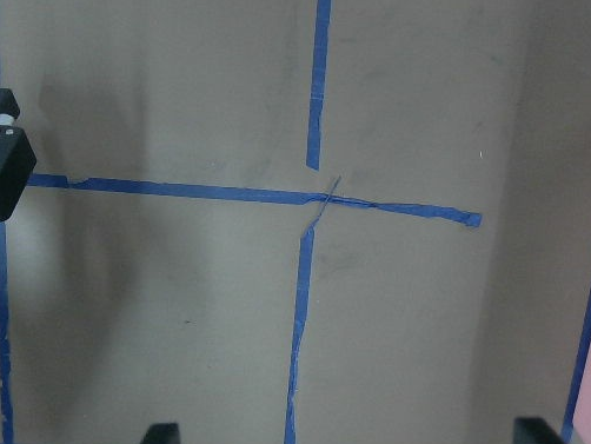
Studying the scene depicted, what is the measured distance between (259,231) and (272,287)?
48 millimetres

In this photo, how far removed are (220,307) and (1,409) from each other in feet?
0.691

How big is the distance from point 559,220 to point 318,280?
7.67 inches

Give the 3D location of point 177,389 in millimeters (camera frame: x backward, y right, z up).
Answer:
(-457, -99, -141)

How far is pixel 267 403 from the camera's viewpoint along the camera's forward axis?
18.06 inches

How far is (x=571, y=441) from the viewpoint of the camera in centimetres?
46.3

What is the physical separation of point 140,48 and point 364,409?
337 millimetres

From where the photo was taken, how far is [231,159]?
0.419m

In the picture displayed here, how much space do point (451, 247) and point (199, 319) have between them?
0.690ft

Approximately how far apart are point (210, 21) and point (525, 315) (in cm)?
33.5

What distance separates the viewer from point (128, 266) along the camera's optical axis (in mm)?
437

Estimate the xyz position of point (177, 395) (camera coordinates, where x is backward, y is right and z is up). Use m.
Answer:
(-0.458, -0.100, -0.146)

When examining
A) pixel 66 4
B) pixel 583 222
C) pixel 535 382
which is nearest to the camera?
pixel 66 4

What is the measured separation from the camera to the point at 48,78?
409mm

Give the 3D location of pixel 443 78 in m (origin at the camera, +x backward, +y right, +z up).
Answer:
(-0.405, 0.109, 0.106)

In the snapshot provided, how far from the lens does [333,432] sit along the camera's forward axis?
1.521 ft

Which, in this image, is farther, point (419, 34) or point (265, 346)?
point (265, 346)

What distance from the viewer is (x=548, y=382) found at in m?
0.452

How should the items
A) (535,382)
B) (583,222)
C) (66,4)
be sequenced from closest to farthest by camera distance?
(66,4), (583,222), (535,382)

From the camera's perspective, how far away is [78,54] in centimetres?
40.5

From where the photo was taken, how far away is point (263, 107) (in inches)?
16.18

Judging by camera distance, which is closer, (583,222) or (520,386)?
(583,222)

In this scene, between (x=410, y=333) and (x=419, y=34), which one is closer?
(x=419, y=34)
